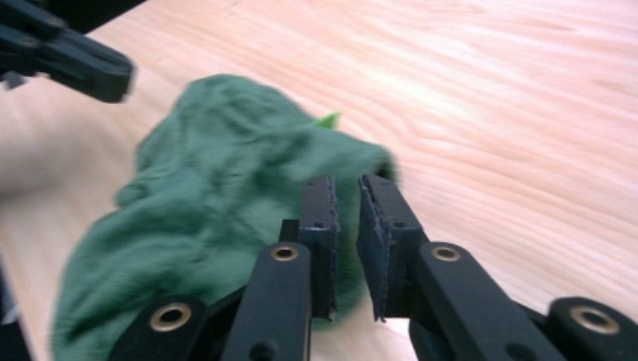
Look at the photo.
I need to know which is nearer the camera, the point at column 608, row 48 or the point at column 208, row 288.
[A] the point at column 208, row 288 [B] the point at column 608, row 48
[A] the point at column 208, row 288
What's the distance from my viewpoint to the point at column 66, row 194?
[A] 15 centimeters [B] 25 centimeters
[B] 25 centimeters
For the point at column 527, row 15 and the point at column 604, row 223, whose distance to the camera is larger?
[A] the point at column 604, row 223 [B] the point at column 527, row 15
[B] the point at column 527, row 15
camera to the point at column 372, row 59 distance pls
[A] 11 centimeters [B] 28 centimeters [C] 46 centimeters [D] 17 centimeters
[B] 28 centimeters
